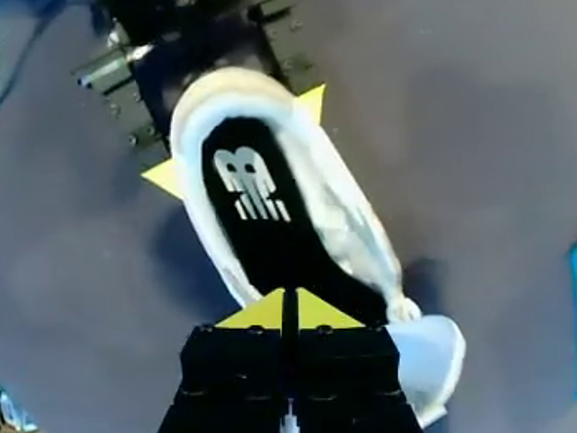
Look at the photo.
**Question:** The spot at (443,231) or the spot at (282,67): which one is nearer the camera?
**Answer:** spot at (282,67)

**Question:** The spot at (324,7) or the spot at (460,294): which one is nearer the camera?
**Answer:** spot at (324,7)

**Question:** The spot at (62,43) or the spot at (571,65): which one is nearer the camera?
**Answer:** spot at (62,43)

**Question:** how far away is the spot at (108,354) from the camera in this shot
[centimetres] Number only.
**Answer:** 26.8

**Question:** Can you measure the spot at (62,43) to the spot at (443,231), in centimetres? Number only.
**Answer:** 35.5

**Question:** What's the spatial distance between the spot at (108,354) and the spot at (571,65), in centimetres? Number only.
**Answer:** 55.9

